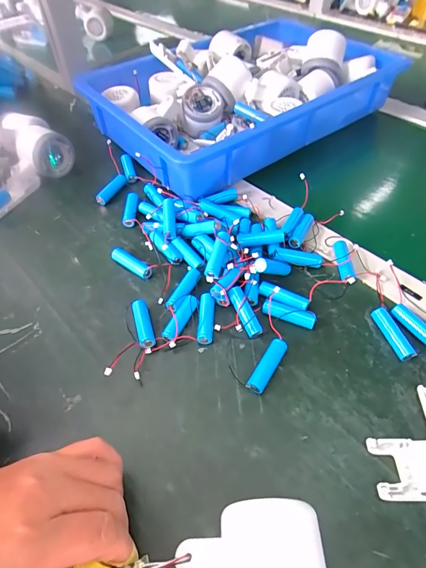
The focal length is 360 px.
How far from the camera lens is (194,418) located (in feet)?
0.967

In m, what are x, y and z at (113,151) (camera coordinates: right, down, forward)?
(-0.146, -0.195, 0.528)

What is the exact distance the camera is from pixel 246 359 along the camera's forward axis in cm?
32.3

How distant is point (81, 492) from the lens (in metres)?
0.201

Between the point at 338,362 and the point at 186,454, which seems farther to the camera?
the point at 338,362

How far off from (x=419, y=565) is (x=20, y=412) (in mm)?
309

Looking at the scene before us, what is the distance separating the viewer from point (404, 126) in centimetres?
58.7

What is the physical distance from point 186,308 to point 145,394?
0.088 meters

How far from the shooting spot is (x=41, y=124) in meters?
0.483

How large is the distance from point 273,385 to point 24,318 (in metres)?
0.250

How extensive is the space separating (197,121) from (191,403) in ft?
1.260

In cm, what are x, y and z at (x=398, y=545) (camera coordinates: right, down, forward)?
(12.3, 17.3, 23.8)

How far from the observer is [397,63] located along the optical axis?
0.517m

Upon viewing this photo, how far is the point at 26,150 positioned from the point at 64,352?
12.02 inches

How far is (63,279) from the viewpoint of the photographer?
1.265ft

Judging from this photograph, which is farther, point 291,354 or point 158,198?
point 158,198

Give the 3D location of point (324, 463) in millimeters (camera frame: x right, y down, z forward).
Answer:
(84, 135, 269)

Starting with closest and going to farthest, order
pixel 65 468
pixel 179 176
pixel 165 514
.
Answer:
pixel 65 468 → pixel 165 514 → pixel 179 176

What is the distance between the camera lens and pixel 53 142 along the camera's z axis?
18.76 inches

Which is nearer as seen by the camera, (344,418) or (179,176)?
(344,418)

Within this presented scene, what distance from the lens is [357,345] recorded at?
0.330m

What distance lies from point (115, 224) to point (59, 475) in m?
0.301

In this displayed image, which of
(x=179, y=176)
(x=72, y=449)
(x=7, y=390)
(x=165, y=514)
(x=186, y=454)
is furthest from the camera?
(x=179, y=176)
